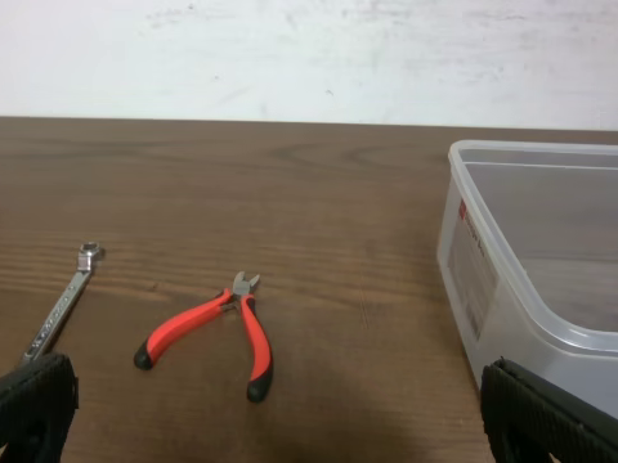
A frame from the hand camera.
Compared with the jaws, is the silver wrench at (92, 252) on the left or the right? Format: JSON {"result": "left"}
What forward advance puts the fingertips level with the silver wrench at (92, 252), in centimetres? Format: JSON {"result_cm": 23.2}
By how much should the gripper move forward to bring its tips level with the container at (564, 248), in centimetres? Format: JSON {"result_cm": 23.5}
